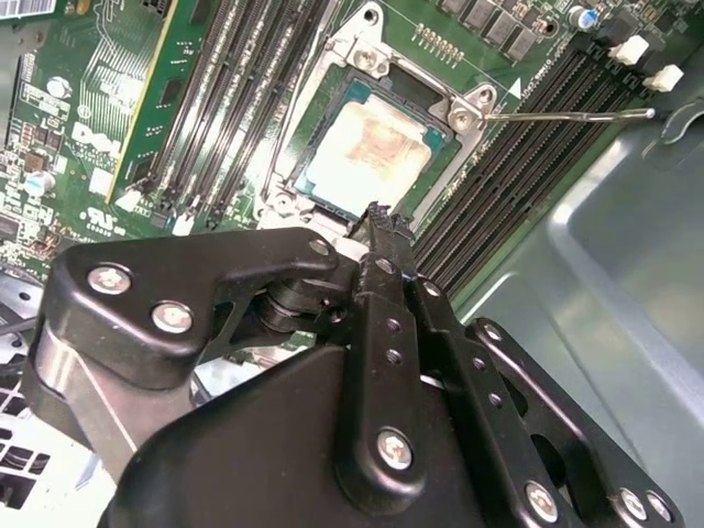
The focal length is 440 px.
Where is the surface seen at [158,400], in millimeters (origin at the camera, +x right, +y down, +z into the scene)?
(-29, 21, 66)

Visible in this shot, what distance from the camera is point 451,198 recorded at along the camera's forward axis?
0.20 metres

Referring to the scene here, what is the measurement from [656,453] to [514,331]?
0.257ft

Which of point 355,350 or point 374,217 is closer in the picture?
point 355,350

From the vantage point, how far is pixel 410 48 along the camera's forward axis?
167 millimetres

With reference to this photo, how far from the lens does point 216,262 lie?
0.09 metres

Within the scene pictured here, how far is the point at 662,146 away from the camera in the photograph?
175mm

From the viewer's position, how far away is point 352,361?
80 millimetres

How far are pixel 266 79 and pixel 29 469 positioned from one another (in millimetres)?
221

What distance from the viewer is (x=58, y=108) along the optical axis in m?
0.17

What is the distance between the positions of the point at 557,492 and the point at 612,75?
0.17 metres

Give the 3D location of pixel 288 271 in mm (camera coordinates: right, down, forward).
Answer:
(-14, 2, 102)

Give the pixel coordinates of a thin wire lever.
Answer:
(563, 117)

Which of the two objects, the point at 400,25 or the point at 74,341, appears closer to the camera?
the point at 74,341

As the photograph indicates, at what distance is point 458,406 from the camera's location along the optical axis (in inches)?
3.34

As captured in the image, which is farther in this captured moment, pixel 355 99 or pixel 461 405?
pixel 355 99

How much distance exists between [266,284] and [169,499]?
2.46 inches

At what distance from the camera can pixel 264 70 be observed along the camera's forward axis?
0.17m
